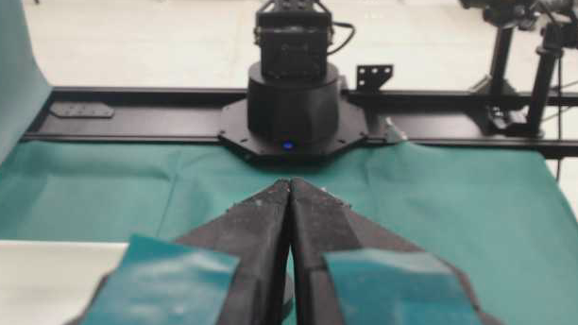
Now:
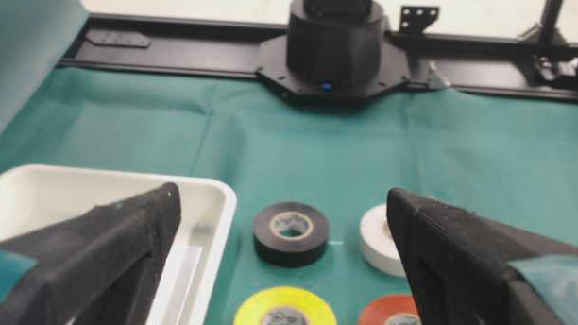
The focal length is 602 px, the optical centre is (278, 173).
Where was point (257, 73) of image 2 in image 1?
[220, 136]
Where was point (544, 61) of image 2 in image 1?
[496, 111]
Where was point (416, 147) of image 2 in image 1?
[377, 201]
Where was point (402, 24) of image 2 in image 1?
[359, 82]
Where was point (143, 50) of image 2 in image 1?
[106, 120]
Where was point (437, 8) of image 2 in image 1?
[391, 66]
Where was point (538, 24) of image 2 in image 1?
[488, 76]
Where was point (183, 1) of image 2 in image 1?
[150, 69]
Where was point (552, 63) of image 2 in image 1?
[503, 112]
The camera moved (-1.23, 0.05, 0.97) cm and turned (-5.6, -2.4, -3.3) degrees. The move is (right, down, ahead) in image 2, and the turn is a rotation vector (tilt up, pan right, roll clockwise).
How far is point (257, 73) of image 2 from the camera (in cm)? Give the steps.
In image 1: (220, 136)
Lens distortion: small
Without the rotation = (220, 136) rotated by (5.6, 2.4, 3.3) degrees = (249, 74)
Parallax in x = 249 - 257 = -8 px, too small to triangulate
Depth by eye: about 78.8 cm
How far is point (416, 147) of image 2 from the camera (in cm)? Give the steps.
In image 1: (377, 201)
Lens distortion: small
Without the rotation = (377, 201) rotated by (5.6, 2.4, 3.3) degrees = (403, 149)
Parallax in x = 403 - 416 = -13 px
Pixels from centre = 403 - 278 = 125 px
Depth = (focal length * move right - pixels from centre * move ahead) / parallax = (602 * (-1.23) - 125 * 0.97) / (-13) = (-740.46 - 121.25) / (-13) = -861.71 / (-13) = 66.3 cm
